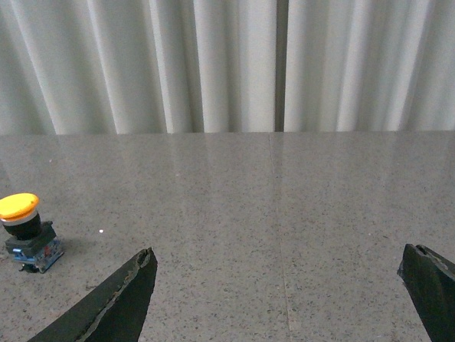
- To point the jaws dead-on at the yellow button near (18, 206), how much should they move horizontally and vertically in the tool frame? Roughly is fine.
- left by 9 inches, down by 3 inches
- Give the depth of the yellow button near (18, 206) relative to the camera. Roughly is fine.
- 11 inches
